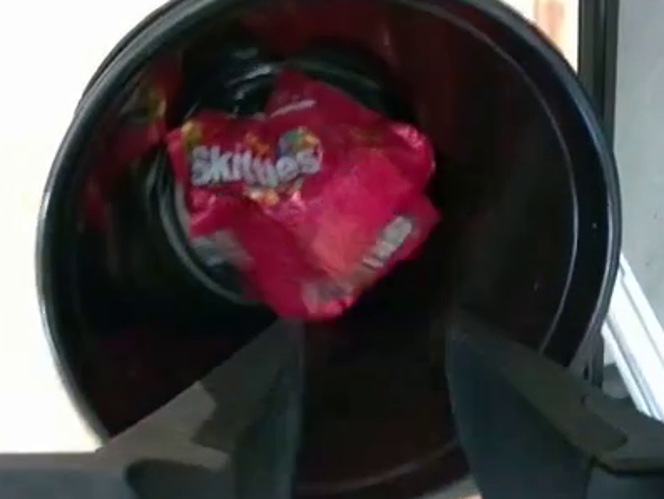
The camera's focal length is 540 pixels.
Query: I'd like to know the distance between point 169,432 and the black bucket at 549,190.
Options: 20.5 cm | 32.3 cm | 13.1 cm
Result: 13.1 cm
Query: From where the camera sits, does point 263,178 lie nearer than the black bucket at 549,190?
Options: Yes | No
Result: No
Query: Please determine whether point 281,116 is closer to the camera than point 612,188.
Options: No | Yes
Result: No
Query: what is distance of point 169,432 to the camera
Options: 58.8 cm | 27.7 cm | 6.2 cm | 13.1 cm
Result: 6.2 cm
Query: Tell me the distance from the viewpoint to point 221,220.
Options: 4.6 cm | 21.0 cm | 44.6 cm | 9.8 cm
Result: 21.0 cm
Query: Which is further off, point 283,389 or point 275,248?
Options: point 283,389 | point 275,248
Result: point 275,248
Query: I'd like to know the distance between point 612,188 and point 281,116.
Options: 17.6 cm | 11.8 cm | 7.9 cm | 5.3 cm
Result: 11.8 cm
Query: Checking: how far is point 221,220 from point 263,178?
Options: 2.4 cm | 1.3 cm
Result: 2.4 cm
